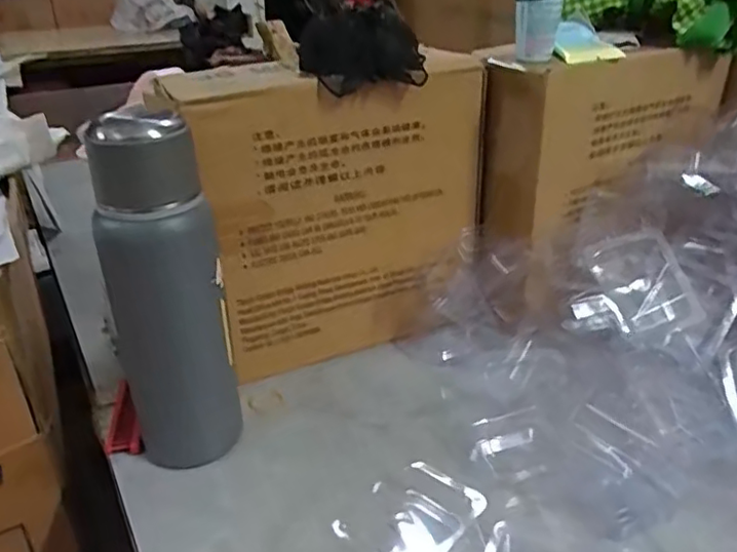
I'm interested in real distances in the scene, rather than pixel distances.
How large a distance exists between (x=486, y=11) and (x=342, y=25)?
0.88 metres

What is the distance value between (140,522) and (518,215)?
415mm

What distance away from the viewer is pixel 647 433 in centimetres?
50.3

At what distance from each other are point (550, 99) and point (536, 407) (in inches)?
10.54

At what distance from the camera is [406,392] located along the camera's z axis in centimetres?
60.2

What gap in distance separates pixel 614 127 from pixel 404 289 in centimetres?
25.7

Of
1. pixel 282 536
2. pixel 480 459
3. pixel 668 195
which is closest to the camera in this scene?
pixel 282 536

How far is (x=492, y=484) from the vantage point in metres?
0.50

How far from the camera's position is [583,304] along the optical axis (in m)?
0.64

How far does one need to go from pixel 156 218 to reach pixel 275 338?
0.731 feet

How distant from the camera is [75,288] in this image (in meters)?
1.05

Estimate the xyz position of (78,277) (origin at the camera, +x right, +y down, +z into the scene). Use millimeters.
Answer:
(-469, 2, 1040)

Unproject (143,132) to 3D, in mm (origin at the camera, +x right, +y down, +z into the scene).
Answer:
(-139, -88, 397)

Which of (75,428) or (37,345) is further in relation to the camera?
(75,428)

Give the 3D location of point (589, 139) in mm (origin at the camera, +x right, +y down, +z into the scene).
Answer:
(208, -129, 605)

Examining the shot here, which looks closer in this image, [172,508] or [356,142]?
[172,508]

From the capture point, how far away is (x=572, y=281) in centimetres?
63.2

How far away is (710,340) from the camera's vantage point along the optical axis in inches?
21.95

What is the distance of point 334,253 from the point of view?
1.966 feet

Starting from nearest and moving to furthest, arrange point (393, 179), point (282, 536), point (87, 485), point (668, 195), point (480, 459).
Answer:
point (282, 536)
point (480, 459)
point (393, 179)
point (668, 195)
point (87, 485)

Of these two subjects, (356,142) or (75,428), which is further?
(75,428)

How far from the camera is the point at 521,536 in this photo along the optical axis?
441 mm

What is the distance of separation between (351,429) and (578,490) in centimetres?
19.1
